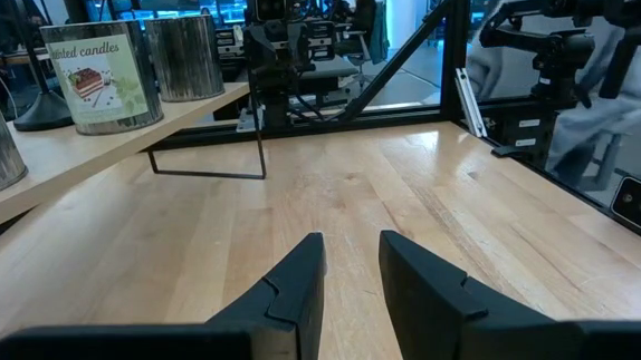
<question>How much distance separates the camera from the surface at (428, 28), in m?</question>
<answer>0.687 m</answer>
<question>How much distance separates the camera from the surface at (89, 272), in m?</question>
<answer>0.371 m</answer>
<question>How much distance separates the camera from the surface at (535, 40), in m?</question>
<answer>0.733 m</answer>
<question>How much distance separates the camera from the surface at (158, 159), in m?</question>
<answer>0.664 m</answer>
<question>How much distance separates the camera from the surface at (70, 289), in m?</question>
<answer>0.348 m</answer>
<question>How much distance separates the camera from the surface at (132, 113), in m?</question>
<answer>0.312 m</answer>
